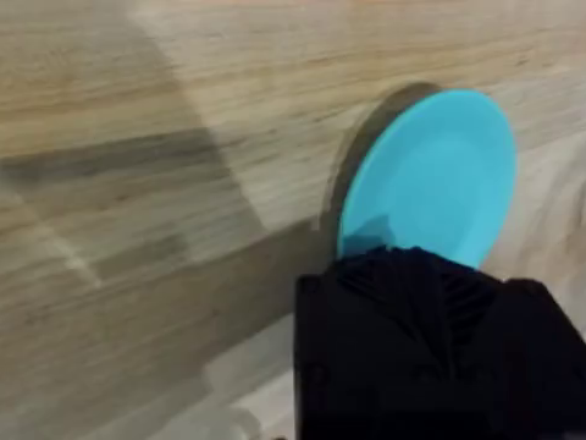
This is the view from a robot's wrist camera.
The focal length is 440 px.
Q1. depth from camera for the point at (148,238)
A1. Around 13.9 centimetres

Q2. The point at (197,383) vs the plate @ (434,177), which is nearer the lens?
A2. The point at (197,383)

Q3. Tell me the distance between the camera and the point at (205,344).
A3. Around 16.5 centimetres

